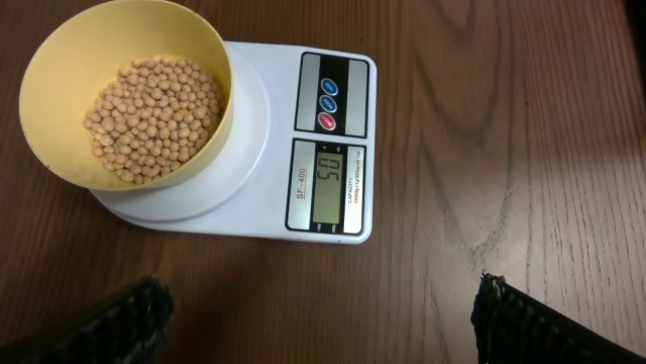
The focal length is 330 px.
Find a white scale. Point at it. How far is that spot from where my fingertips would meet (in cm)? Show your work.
Where the fingertips would meet: pixel (321, 298), depth ≈ 9.5 cm
White scale: pixel (284, 187), depth ≈ 23.5 cm
Ahead = object depth − fingertip depth = 23.5 − 9.5 = 14.0 cm
Right of the fingertips ≈ -2.8 cm
Down from the fingertips ≈ -3.0 cm
Total distance = √(ahead² + right² + down²) = √(14.0² + (-2.8)² + (-3.0)²) = 14.6 cm
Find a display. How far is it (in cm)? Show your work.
Position in the image: (328, 160)
Opposite edges: (326, 222), (330, 153)
Span in the image = √((330 − 326)² + (222 − 153)²) = 69 px
Real span ≈ 5.1 cm
Distance from the camera = focal length × real span ÷ span in the image = 330 × 5.1 ÷ 69 = 24.4 cm
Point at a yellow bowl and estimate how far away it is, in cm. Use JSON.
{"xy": [124, 30], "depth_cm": 21.0}
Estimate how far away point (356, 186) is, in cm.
24.2
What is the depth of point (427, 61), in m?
0.285
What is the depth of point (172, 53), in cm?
22.9
